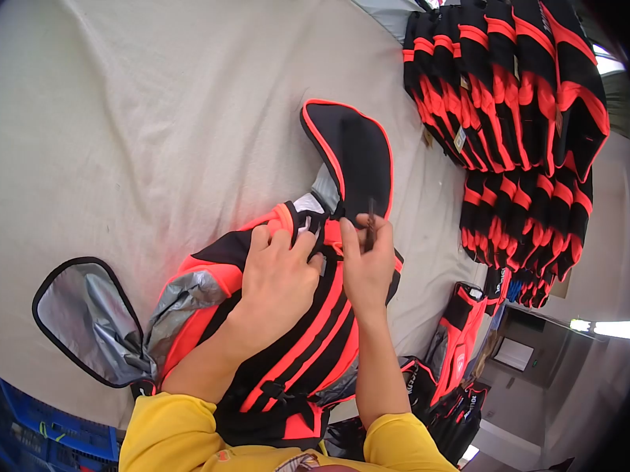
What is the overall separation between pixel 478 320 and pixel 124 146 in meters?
1.43

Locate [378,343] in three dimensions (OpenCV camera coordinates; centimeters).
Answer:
(9.2, 15.1, 30.7)

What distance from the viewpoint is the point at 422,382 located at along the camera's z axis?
29.63 inches

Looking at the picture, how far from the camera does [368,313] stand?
0.996ft

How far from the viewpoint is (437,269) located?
2.506 ft

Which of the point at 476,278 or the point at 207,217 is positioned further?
the point at 476,278

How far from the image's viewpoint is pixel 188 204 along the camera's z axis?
33.2 cm

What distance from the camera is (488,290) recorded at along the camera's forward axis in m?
1.18

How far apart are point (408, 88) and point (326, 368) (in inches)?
29.87

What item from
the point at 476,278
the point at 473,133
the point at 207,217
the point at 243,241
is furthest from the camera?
the point at 476,278

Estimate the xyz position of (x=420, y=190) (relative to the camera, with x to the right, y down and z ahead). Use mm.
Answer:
(300, -128, 629)

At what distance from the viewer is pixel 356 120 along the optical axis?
40.1 centimetres

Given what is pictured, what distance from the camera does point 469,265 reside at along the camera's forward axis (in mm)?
946

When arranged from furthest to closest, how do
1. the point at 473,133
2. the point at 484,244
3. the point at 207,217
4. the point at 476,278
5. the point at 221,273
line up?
the point at 476,278 > the point at 484,244 > the point at 473,133 > the point at 207,217 > the point at 221,273

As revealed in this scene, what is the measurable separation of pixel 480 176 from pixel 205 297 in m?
0.99

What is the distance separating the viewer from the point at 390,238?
1.030 ft

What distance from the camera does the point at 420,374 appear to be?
76.2 cm

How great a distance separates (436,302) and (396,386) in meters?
0.59

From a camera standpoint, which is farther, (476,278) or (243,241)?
(476,278)

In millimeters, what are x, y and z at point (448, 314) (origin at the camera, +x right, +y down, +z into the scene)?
(546, 314, 829)

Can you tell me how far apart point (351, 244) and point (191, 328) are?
27.5 centimetres

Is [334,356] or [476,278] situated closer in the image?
[334,356]

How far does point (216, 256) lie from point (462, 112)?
0.67 meters
